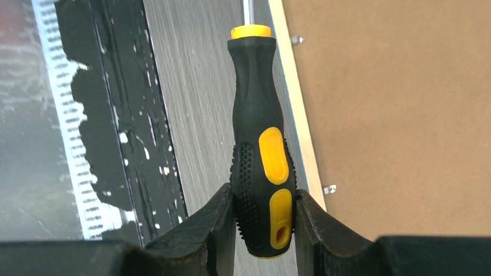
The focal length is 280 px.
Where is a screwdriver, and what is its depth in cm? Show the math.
Position in the image: (263, 182)
Edge pixels: (259, 25), (265, 258)
Apparent span = √((265 - 259)² + (258 - 25)²) = 233 px
Real span ≈ 9.8 cm
Depth = focal length · real span / apparent span = 280 · 9.8 / 233 = 11.8 cm
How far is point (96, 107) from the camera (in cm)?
33.5
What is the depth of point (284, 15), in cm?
32.6
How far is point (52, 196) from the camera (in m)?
0.34
